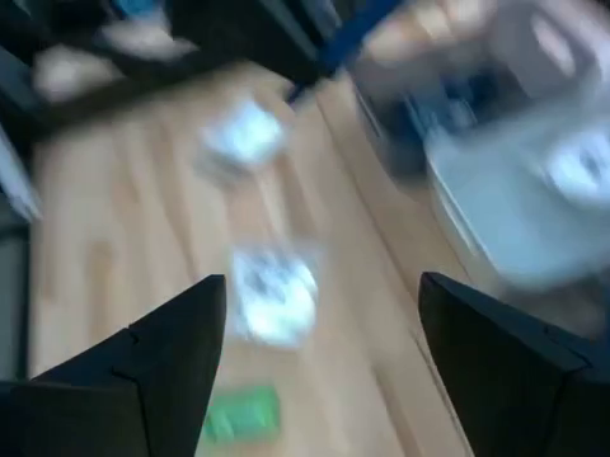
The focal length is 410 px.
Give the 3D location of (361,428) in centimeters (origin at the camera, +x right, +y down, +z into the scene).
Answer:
(4.5, 15.9, 33.1)

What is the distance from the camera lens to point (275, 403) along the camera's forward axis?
1.107ft

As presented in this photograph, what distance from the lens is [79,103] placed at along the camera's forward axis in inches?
21.64

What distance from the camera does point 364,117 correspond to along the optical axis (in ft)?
1.556

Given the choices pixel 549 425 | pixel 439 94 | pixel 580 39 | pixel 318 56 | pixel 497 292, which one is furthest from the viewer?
pixel 439 94

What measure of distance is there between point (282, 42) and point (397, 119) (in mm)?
297

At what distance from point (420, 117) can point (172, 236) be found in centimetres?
29.3

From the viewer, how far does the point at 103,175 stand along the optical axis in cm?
50.5

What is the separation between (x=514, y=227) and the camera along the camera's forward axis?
383 millimetres

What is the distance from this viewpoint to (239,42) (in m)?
0.194

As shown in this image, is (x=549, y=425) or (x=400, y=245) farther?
(x=400, y=245)

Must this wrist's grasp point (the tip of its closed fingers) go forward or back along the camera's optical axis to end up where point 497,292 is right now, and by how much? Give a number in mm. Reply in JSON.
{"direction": "forward", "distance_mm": 208}

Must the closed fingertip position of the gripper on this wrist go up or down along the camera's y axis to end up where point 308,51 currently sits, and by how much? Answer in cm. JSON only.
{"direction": "up", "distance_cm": 9.6}

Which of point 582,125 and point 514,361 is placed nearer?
point 514,361

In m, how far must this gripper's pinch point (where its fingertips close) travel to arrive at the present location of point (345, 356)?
0.267

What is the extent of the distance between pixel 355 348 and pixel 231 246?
16.1 cm

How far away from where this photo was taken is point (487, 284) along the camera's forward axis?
13.16 inches

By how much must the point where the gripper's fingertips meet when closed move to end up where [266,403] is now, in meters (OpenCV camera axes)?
(-0.038, 0.121, 0.219)

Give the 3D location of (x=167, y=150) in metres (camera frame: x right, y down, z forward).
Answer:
(-0.171, -0.097, 0.507)

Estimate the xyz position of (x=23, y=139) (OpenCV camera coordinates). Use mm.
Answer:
(-377, -120, 538)

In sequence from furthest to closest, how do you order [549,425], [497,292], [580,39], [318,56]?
[580,39] → [497,292] → [318,56] → [549,425]

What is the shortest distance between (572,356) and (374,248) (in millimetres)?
333

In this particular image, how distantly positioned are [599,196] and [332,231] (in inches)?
9.09

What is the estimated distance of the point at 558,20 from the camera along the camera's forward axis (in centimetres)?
39.0

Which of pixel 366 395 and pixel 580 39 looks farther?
pixel 580 39

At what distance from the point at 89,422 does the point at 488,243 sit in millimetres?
385

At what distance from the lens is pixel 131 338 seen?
0.070 m
